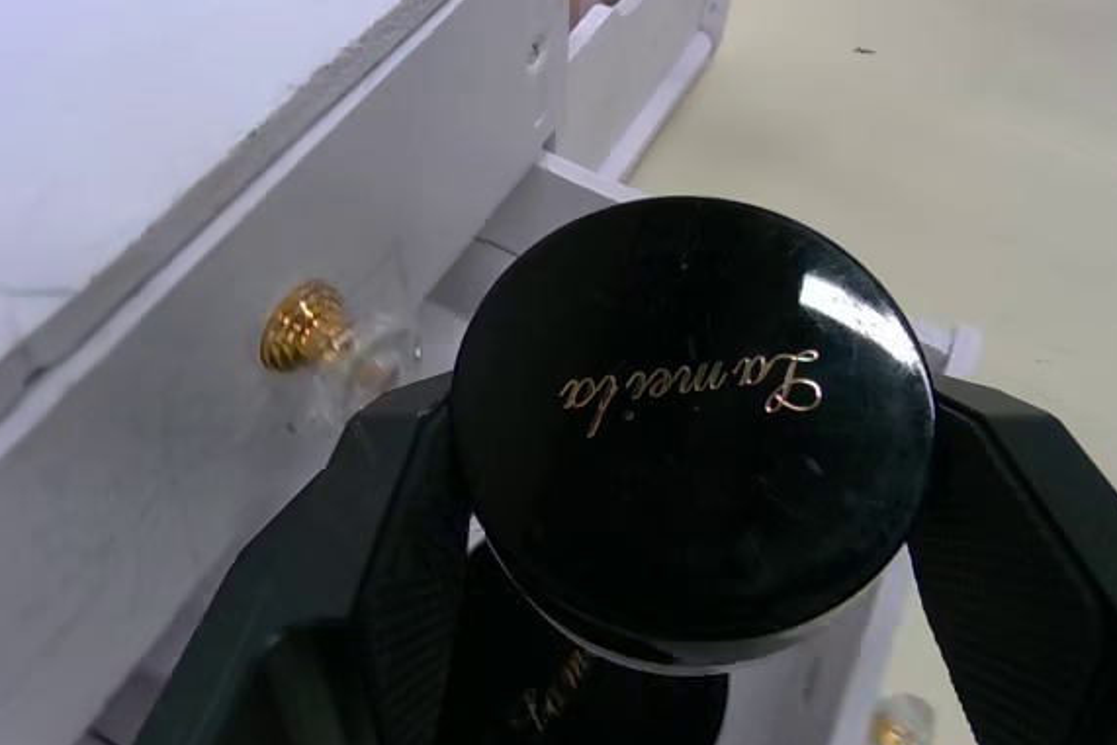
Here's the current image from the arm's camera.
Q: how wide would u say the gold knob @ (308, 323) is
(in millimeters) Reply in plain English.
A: The gold knob @ (308, 323) is roughly 14 mm across.
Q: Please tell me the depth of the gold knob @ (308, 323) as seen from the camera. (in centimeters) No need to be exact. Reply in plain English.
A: From the viewpoint of this photo, the gold knob @ (308, 323) is 11 cm away.
